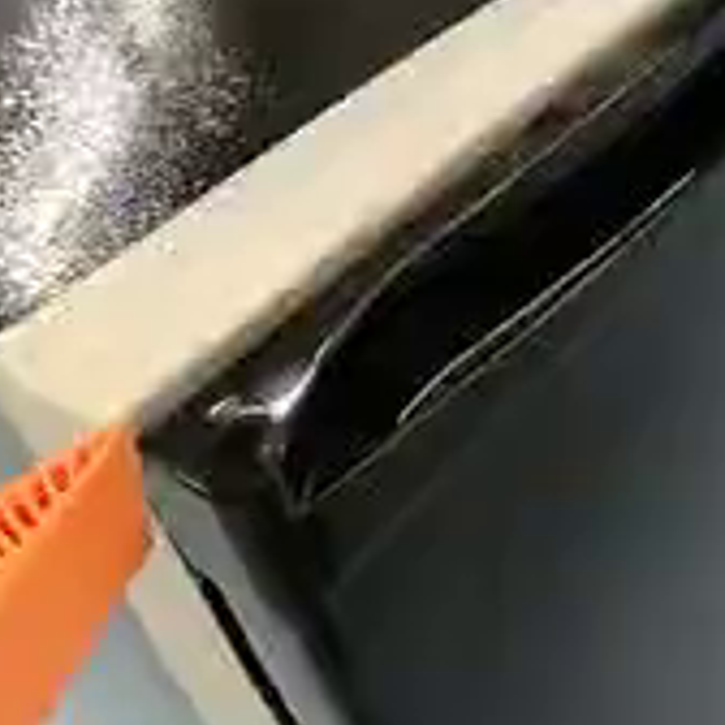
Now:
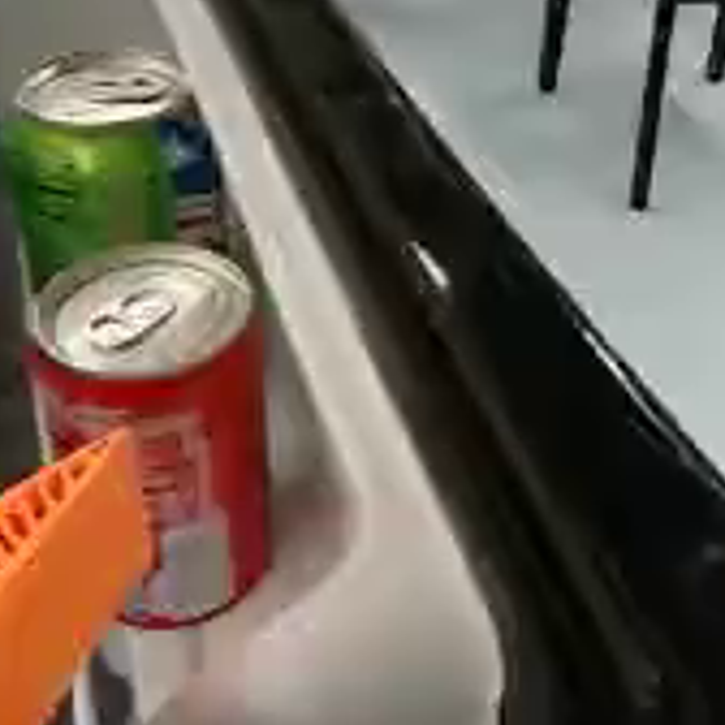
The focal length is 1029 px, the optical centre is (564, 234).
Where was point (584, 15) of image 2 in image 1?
out of view
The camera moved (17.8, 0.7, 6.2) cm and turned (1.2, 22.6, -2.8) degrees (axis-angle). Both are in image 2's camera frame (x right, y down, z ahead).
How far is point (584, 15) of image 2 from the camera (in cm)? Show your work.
In image 1: out of view, so can't triangulate
Estimated depth ≈ 235.2 cm
